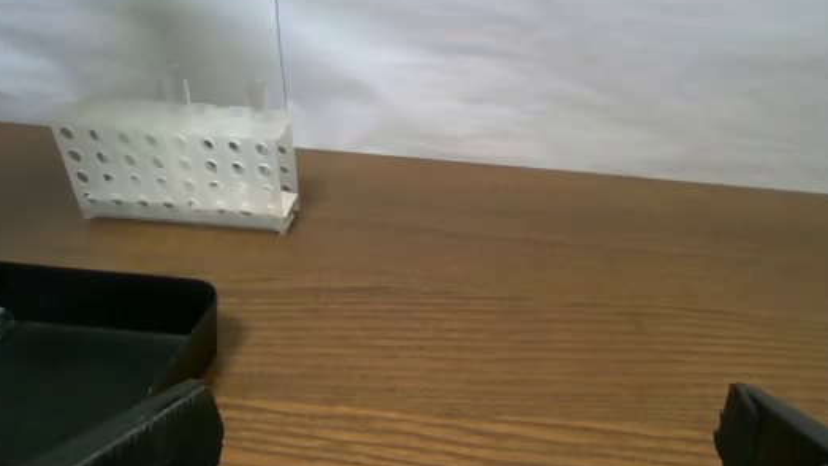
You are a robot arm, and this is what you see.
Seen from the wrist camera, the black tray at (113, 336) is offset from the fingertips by 24.2 cm to the left.
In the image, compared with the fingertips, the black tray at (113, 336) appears higher.
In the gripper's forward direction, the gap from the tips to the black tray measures 16.3 cm.
